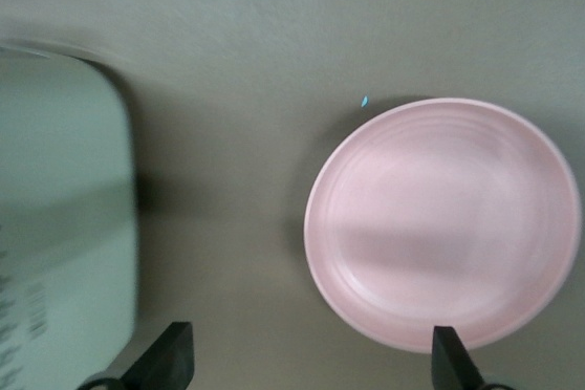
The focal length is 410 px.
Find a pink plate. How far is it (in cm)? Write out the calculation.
Location: (441, 223)
Opposite edges: (304, 225), (581, 225)
Apparent span = 581 - 304 = 277 px
Physical span ≈ 20.4 cm
Distance from the camera = focal length * physical span / apparent span = 410 * 20.4 / 277 = 30.2 cm
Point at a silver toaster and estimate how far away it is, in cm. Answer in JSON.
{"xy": [59, 221], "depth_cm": 22.3}
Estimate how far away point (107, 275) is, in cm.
27.7
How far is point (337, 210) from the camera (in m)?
0.314
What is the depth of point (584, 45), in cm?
27.8
